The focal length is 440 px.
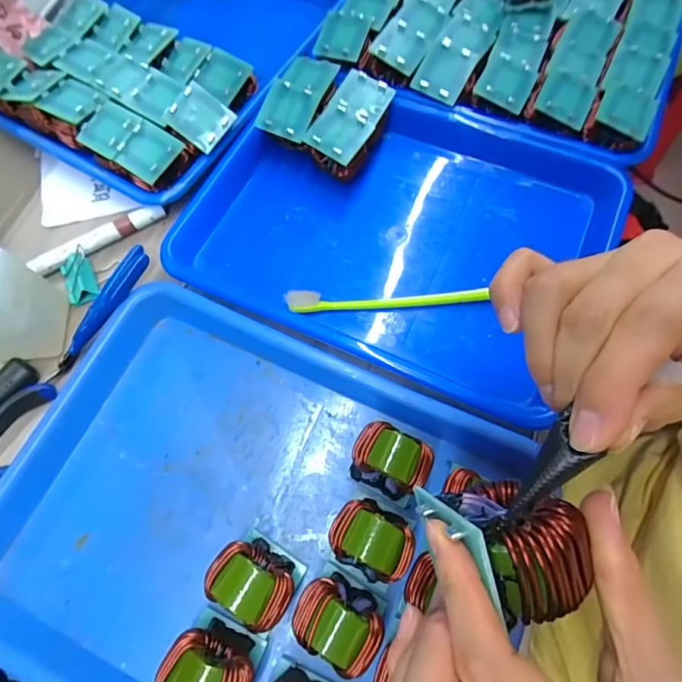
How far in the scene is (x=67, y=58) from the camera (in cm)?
42.1

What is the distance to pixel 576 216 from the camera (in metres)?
0.393

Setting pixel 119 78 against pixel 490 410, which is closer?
pixel 490 410

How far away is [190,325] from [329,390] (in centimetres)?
12.1

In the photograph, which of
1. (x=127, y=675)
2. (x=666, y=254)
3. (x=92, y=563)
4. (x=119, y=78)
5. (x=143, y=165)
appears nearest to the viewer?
(x=666, y=254)

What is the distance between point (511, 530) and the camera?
0.142 meters

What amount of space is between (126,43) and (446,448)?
1.573 ft

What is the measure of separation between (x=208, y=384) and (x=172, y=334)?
0.051 meters

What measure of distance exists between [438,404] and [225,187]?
0.861ft

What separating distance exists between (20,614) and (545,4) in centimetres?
65.5

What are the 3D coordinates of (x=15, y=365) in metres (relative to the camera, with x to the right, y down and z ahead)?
(-0.242, 0.018, 0.329)

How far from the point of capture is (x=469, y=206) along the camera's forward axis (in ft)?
1.298

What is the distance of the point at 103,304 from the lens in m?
0.339

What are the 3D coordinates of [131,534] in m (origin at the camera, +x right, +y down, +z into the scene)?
(-0.142, 0.132, 0.302)

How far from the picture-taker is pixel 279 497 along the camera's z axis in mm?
306

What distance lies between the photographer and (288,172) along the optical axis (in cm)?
41.4

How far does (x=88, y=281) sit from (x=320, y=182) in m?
0.218

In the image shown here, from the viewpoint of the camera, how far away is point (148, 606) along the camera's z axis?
28.5 cm

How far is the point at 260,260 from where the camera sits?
0.374 meters

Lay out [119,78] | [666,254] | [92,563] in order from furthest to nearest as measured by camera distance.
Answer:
[119,78], [92,563], [666,254]

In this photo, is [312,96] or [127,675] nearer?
[127,675]

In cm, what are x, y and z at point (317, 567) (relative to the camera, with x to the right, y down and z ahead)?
(-1.5, 14.8, 29.0)

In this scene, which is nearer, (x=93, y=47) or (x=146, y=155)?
(x=146, y=155)
